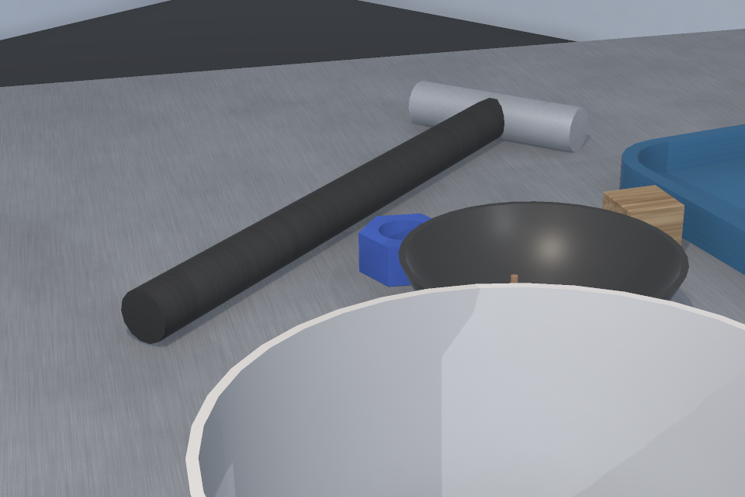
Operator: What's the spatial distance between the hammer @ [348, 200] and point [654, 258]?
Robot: 0.163m
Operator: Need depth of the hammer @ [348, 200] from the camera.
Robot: 0.660m
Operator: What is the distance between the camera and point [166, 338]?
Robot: 0.568m
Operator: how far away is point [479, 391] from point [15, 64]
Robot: 3.123m
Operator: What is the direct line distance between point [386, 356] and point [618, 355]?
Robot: 0.069m
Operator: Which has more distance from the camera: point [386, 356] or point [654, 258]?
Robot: point [654, 258]
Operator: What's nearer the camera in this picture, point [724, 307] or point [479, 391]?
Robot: point [479, 391]
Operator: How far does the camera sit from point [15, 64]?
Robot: 3.336m
